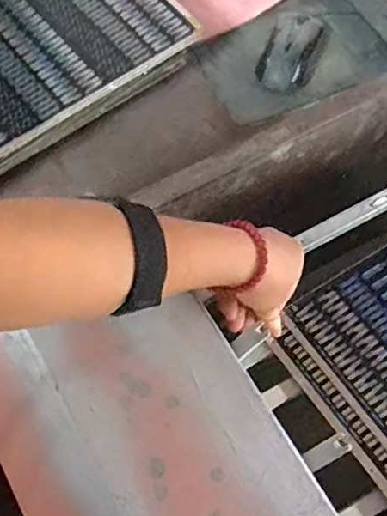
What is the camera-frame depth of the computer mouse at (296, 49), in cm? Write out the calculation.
Edge pixels: (310, 14), (275, 93)
True size across the line of sight ≈ 9.3 cm
Size in pixels = √((310 − 275)² + (93 − 14)²) = 86 px
Focal length ≈ 540 px
Distance from the camera = focal length × true size ÷ size in pixels = 540 × 9.3 ÷ 86 = 58.4 cm
